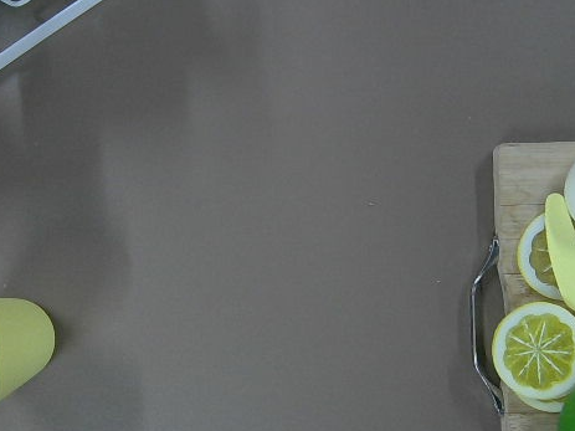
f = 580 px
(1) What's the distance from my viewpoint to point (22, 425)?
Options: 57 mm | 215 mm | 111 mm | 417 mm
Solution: 417 mm
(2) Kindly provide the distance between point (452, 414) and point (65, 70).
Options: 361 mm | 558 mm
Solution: 361 mm
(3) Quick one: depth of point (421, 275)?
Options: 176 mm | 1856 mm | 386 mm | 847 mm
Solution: 386 mm
